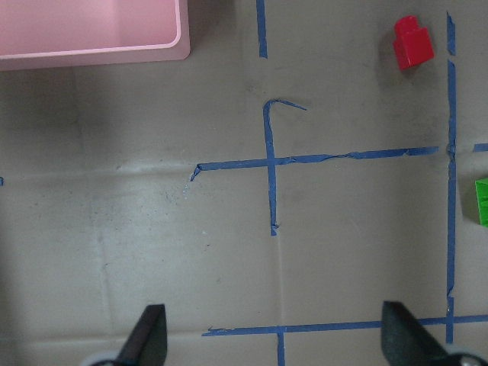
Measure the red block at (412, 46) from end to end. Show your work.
True span ≈ 5.9 cm
Edge pixels: (404, 17), (417, 64)
Apparent span = √((417 − 404)² + (64 − 17)²) = 49 px
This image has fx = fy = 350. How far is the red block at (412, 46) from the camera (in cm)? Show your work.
Distance from the camera = focal length × true span / apparent span = 350 × 5.9 / 49 = 42.1 cm
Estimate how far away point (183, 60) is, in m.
0.458
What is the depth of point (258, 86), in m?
0.460
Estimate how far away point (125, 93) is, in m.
0.467
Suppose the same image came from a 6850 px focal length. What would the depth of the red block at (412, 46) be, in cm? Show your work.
Distance from the camera = focal length × true span / apparent span = 6850 × 5.9 / 49 = 824.8 cm
